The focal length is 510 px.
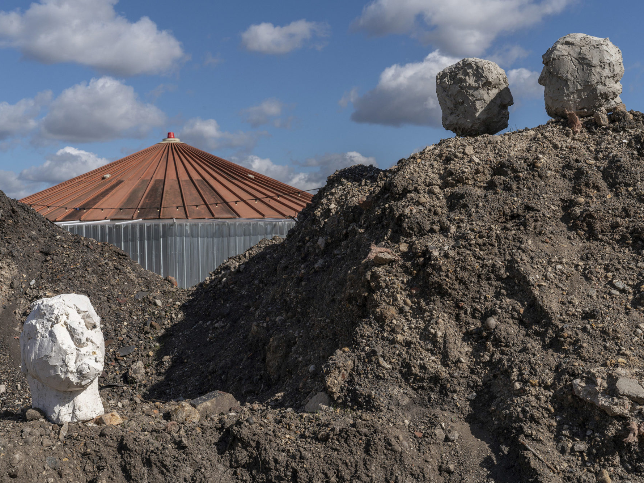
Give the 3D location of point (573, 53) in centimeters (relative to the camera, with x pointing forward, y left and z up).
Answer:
(671, -324, 242)

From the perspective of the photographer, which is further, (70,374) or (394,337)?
(394,337)

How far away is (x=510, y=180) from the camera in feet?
19.1

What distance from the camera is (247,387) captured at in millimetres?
5713

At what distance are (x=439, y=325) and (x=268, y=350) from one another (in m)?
2.04

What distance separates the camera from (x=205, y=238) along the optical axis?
1222 cm

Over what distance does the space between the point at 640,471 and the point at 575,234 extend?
246 centimetres

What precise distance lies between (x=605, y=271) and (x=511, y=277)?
3.12 feet

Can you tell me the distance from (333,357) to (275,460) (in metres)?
1.16

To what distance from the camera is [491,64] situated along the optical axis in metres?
7.22

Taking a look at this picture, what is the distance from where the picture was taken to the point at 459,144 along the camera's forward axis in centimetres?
660

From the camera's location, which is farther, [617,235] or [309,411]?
[617,235]

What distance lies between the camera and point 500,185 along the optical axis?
19.1 ft

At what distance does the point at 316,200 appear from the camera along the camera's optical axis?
8235 millimetres

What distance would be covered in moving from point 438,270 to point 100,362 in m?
3.11

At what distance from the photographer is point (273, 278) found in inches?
298

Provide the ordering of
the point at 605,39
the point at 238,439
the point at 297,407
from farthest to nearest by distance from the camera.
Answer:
the point at 605,39, the point at 297,407, the point at 238,439

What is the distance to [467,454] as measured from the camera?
3893mm

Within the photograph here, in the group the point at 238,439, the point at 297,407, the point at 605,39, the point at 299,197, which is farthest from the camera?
the point at 299,197

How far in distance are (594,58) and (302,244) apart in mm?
4488

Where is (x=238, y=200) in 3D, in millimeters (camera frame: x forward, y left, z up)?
(14355, 2331, 1135)

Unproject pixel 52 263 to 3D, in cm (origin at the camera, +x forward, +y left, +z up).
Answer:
(870, 463, -38)

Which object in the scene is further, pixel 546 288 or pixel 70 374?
pixel 546 288
